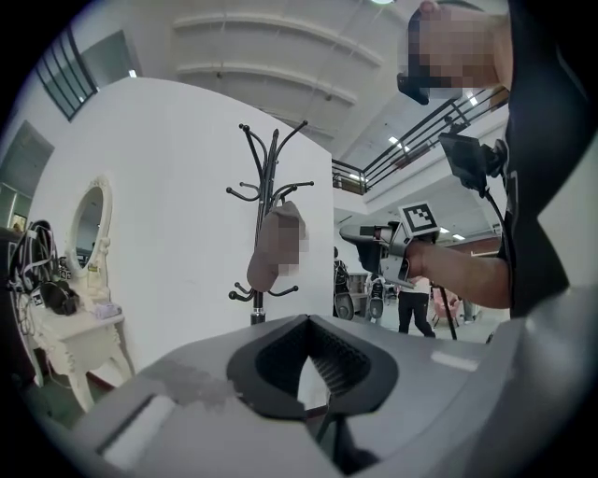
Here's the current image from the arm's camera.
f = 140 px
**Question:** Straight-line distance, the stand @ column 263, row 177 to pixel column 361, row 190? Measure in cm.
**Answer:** roughly 327.6 cm

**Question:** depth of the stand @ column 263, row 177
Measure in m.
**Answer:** Around 0.490 m.

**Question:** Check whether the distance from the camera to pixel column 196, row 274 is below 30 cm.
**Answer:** no

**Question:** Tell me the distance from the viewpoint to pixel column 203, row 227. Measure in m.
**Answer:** I'd say 0.665 m.

